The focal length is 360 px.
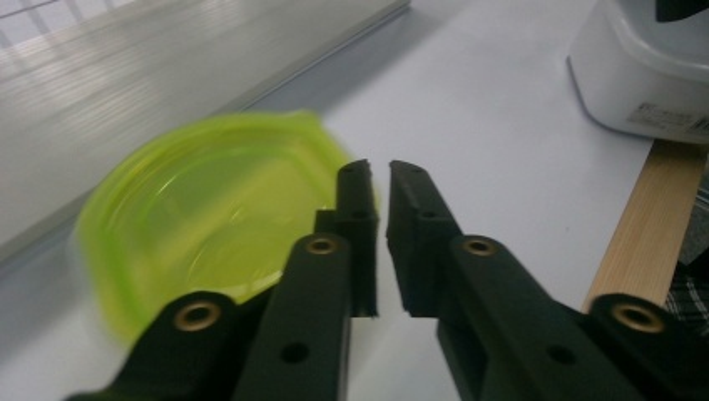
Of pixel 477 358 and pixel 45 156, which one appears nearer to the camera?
pixel 477 358

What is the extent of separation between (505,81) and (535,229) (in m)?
0.150

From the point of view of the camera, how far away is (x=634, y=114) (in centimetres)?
26.0

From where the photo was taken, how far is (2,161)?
0.198 m

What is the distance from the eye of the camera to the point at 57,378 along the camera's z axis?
153 millimetres

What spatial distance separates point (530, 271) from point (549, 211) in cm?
4.9

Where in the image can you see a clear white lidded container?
[644,76]

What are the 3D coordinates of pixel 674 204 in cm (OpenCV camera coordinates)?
(23.1, 0.3, 26.0)

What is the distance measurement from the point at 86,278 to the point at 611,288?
0.295m

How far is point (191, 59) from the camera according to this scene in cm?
26.4

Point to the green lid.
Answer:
(201,218)

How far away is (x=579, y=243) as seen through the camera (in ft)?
0.715

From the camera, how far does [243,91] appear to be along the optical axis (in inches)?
9.73

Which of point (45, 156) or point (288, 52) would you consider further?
point (288, 52)

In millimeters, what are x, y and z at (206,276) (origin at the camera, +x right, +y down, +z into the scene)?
(-66, 34, 161)

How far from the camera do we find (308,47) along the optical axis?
0.283 meters

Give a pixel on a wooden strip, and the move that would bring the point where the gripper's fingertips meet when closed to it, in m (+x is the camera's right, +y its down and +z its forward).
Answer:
[644,234], offset (0.188, 0.021, 0.134)

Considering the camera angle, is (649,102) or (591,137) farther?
(591,137)

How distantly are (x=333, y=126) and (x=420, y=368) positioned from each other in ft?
0.542

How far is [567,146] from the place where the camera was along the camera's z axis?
0.879 ft
